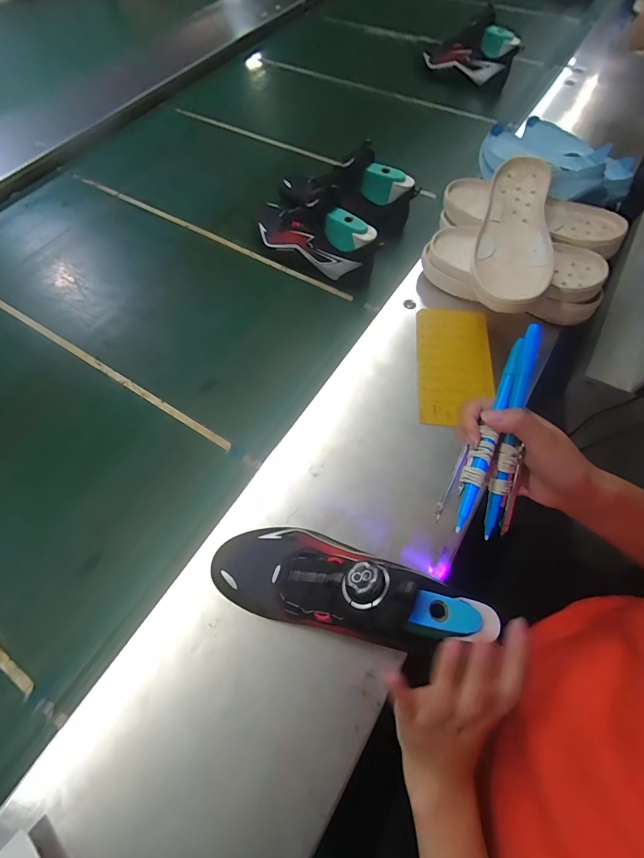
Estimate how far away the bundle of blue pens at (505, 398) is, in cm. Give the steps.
Edges: (528, 326), (489, 539)
True span ≈ 16.8 cm
Span in the image = √((528 − 489)² + (539 − 326)²) = 217 px
Focal length ≈ 380 px
Depth = focal length × true span ÷ span in the image = 380 × 16.8 ÷ 217 = 29.4 cm
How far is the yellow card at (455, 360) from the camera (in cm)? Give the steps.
Edges: (451, 309), (454, 426)
True span ≈ 15.9 cm
Span in the image = √((454 − 451)² + (426 − 309)²) = 117 px
Depth = focal length × true span ÷ span in the image = 380 × 15.9 ÷ 117 = 51.6 cm
